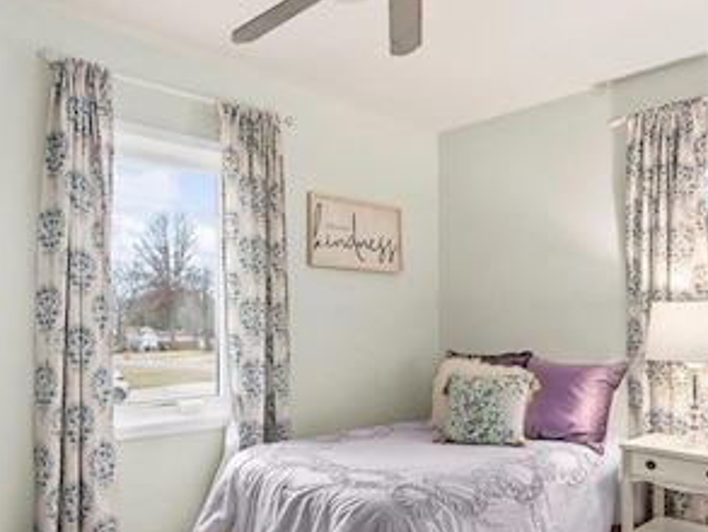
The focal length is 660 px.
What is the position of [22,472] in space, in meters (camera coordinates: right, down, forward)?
(-1.33, 0.83, 2.46)

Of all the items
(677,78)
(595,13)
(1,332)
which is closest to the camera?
(1,332)

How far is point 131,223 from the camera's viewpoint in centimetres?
304

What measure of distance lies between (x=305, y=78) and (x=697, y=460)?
8.35 ft

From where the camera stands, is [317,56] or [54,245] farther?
[317,56]

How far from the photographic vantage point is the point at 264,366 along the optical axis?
3237 millimetres

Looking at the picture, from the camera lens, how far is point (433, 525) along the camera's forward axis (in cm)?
224

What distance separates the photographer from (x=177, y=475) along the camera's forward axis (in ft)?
9.82

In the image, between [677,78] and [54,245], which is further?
[677,78]

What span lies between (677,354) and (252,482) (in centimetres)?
186

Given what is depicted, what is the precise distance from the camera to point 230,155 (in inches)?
127

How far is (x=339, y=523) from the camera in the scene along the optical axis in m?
2.23

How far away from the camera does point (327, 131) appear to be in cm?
384

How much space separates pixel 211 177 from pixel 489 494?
6.52ft

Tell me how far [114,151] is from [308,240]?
3.86 feet

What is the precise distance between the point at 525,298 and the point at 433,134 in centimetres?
128

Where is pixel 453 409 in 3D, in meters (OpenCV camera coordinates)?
(0.45, 0.70, 3.24)

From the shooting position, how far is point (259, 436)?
313 centimetres

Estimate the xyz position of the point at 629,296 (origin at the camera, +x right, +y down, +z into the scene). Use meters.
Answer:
(1.38, 0.17, 3.58)

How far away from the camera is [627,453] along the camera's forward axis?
10.1ft

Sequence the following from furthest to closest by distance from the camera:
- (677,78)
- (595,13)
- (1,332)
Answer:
1. (677,78)
2. (595,13)
3. (1,332)

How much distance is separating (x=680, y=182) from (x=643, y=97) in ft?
1.71

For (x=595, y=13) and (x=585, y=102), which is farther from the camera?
(x=585, y=102)
